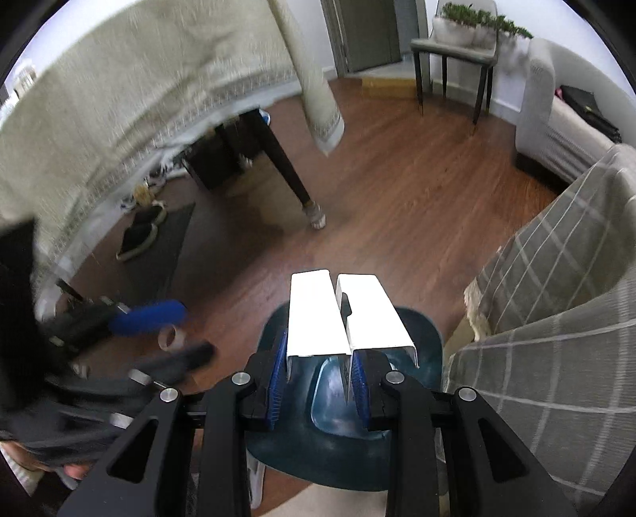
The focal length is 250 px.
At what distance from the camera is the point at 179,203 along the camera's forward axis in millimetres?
1032

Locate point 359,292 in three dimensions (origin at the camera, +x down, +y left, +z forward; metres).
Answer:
(0.014, -0.025, 0.145)

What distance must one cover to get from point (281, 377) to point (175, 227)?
1.06 metres

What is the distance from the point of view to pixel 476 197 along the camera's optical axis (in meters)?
0.69

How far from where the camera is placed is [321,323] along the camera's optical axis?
11.7 cm

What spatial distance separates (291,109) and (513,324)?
64.57 inches

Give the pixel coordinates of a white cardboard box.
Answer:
(341, 314)

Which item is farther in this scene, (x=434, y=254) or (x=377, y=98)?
(x=377, y=98)

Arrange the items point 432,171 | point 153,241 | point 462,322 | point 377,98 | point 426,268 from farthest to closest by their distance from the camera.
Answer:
point 377,98
point 153,241
point 432,171
point 426,268
point 462,322

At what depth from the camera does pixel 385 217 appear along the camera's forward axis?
0.72 m

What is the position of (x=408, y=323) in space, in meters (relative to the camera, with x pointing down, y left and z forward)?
(0.072, -0.118, 0.295)

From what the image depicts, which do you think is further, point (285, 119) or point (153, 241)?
point (285, 119)

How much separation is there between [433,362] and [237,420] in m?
0.27

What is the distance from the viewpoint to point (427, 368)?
0.29 metres

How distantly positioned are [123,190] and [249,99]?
0.798ft

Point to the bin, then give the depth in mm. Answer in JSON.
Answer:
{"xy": [421, 330], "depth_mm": 285}

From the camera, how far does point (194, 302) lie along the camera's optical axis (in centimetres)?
70.4

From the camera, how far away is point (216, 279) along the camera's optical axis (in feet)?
2.40

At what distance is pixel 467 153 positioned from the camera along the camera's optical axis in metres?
0.81
